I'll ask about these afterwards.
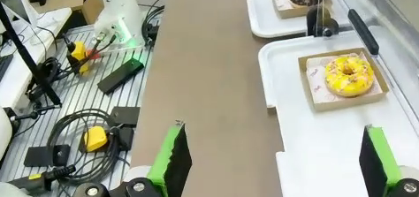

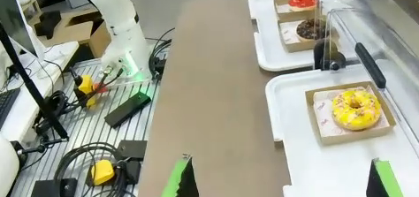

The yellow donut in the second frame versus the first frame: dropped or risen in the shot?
dropped

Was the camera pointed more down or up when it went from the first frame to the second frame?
up

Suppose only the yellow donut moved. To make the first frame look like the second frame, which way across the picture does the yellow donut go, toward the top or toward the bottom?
toward the bottom

